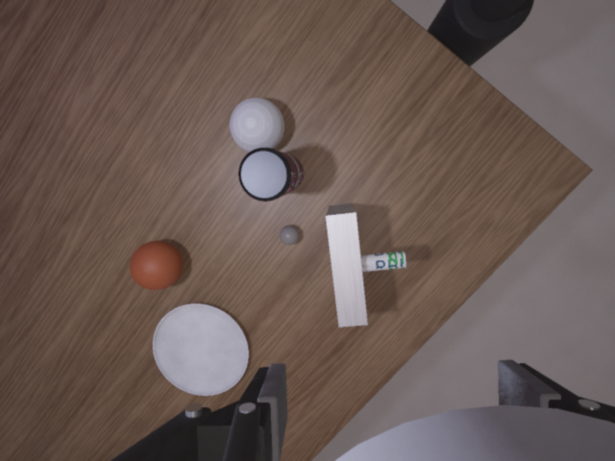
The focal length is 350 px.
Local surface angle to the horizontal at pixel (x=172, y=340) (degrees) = 0 degrees
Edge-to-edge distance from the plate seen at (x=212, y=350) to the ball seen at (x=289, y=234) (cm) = 13.4 cm
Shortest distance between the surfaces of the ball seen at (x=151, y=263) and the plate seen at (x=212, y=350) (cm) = 3.8 cm
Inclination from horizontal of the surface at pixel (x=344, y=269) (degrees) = 0 degrees
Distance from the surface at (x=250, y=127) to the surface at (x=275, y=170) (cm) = 9.3 cm
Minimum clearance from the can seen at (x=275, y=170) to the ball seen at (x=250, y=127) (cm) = 0.5 cm
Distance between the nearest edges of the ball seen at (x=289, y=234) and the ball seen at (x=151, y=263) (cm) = 13.7 cm
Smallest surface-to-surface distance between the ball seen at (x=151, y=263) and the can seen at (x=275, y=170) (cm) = 15.0 cm
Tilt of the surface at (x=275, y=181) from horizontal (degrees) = 0 degrees
